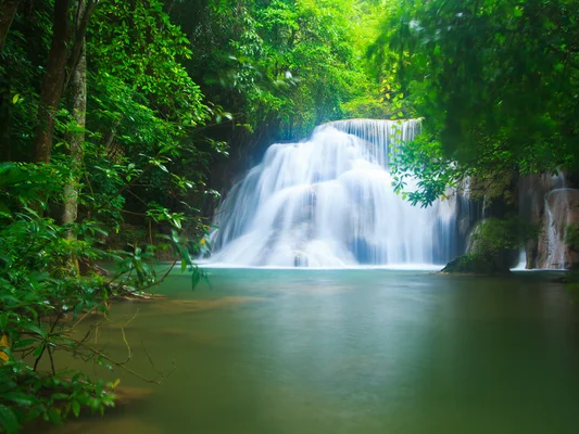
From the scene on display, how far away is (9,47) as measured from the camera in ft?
14.9

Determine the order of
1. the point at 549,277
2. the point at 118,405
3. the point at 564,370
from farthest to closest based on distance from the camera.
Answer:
the point at 549,277 → the point at 564,370 → the point at 118,405

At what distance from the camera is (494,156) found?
257 inches

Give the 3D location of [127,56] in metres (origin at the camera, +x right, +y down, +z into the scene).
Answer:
(-1.99, -1.97, 5.86)

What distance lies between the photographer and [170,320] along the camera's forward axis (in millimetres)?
5112

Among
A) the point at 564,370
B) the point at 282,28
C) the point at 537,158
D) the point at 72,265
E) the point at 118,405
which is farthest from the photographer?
the point at 282,28

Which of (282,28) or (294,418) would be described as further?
(282,28)

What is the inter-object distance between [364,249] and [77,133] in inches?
460

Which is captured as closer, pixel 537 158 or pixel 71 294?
pixel 71 294

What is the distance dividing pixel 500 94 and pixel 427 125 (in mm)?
416

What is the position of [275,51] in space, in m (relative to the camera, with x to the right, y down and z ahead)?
(-0.43, -5.03, 14.35)

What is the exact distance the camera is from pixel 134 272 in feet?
28.1

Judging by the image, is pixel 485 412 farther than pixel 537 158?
No

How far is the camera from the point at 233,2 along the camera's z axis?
1135 centimetres

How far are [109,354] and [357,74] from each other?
17367 millimetres

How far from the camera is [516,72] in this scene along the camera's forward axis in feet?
7.21

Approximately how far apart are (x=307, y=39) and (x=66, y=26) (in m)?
14.1

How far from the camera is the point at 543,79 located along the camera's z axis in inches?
92.8

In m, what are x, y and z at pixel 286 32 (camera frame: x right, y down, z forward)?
(-0.11, -6.36, 16.22)

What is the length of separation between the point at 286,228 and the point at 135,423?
13.3 metres

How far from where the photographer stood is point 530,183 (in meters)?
12.9

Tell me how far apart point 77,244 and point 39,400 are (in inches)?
63.2

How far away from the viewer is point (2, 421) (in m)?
1.26
